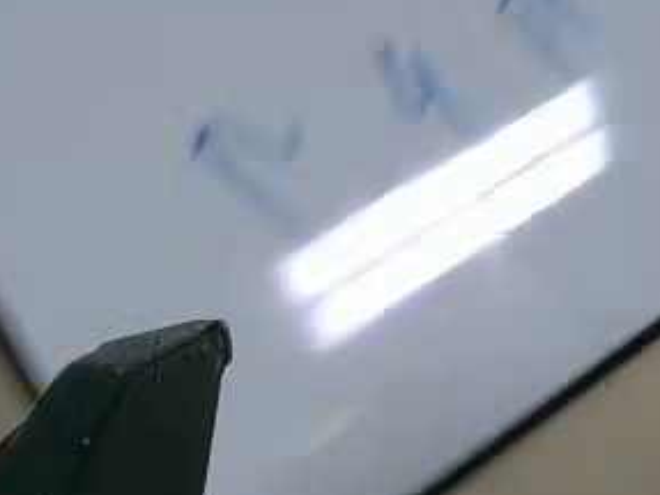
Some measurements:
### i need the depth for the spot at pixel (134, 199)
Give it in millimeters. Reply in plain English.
Looking through the camera, the spot at pixel (134, 199) is about 249 mm away.

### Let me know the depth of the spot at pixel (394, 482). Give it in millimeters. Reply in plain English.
From where the picture was taken, the spot at pixel (394, 482) is about 225 mm away.

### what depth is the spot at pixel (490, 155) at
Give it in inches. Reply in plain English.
The camera is separated from the spot at pixel (490, 155) by 10 in.

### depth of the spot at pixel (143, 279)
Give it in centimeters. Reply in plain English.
The distance between the lens and the spot at pixel (143, 279) is 24 cm.

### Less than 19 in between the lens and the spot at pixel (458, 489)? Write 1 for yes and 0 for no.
1

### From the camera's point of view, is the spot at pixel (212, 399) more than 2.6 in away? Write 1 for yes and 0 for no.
1

